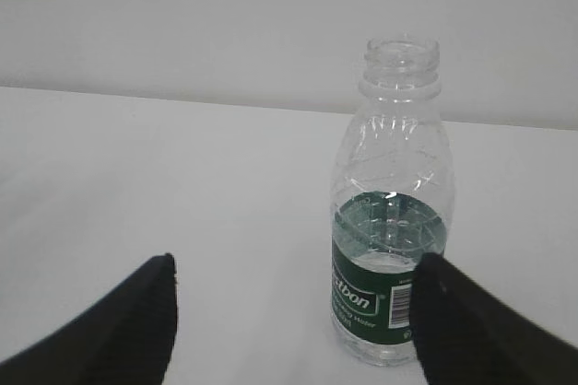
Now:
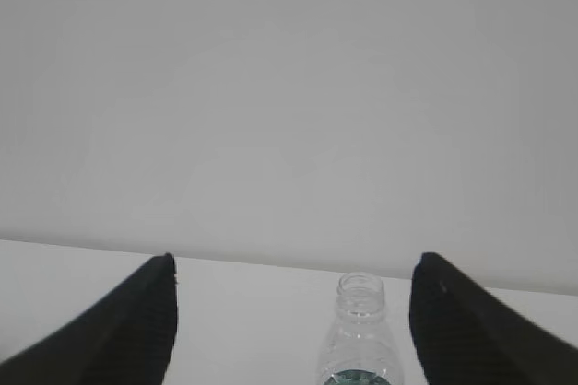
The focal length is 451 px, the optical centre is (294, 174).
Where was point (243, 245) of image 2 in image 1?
[256, 89]
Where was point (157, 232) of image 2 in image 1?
[157, 75]
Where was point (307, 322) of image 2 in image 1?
[327, 169]
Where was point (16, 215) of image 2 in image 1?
[1, 55]
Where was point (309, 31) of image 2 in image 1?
out of view
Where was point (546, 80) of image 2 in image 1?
out of view
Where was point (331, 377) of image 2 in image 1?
[350, 201]
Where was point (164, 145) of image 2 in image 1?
out of view
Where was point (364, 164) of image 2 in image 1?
out of view
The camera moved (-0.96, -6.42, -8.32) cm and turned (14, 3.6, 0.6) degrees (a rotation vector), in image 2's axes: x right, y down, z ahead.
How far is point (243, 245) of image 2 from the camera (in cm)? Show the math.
Match in image 1: (256, 89)
Lens distortion: small
Without the rotation = (256, 89) rotated by (-14, -3.6, -0.6) degrees = (228, 201)
Shift in y = 201 - 245 = -44 px
Pixels from centre = 201 - 174 = 27 px
Depth = (focal length × move down - pixels from centre × move ahead) / shift = (451 × (-6.42) - 27 × (-8.32)) / (-44) = (-2895.42 - (-224.64)) / (-44) = -2670.78 / (-44) = 60.7 cm
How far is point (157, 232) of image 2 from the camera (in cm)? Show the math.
Match in image 1: (157, 75)
Lens distortion: small
Without the rotation = (157, 75) rotated by (-14, -3.6, -0.6) degrees = (128, 187)
Shift in y = 187 - 232 = -45 px
Pixels from centre = 187 - 174 = 13 px
Depth = (focal length × move down - pixels from centre × move ahead) / shift = (451 × (-6.42) - 13 × (-8.32)) / (-45) = (-2895.42 - (-108.16)) / (-45) = -2787.26 / (-45) = 61.9 cm
